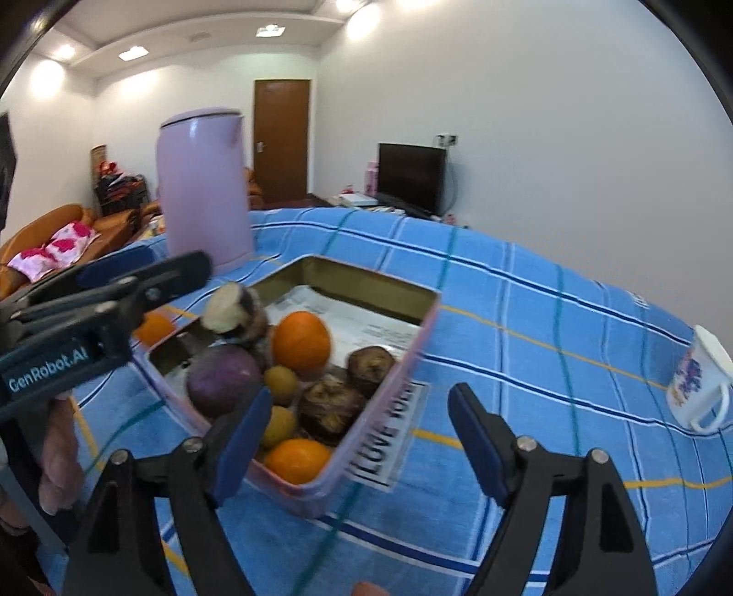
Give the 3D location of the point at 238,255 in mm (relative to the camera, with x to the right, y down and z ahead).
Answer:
(-170, -83, 368)

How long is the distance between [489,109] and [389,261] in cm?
154.3

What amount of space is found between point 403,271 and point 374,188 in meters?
2.229

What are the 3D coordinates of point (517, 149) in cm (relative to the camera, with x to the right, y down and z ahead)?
(83.8, -86.5, 112.0)

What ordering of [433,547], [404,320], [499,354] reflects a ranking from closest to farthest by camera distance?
1. [433,547]
2. [499,354]
3. [404,320]

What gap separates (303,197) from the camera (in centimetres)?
429.9

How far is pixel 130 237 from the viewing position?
2307 millimetres

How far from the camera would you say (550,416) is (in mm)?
179

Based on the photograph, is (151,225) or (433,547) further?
(151,225)

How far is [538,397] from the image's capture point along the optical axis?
0.646 ft

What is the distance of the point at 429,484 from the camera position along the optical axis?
0.141 m

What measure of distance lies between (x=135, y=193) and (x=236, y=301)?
13.163ft

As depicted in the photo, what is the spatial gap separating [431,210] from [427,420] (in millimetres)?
1738

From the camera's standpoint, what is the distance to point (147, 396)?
0.167 meters

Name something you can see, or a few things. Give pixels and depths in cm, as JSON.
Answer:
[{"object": "tin", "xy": [430, 316], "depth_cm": 20.7}]

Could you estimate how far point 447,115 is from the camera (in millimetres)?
1460

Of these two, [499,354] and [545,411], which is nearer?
[545,411]

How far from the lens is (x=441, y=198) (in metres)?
1.614
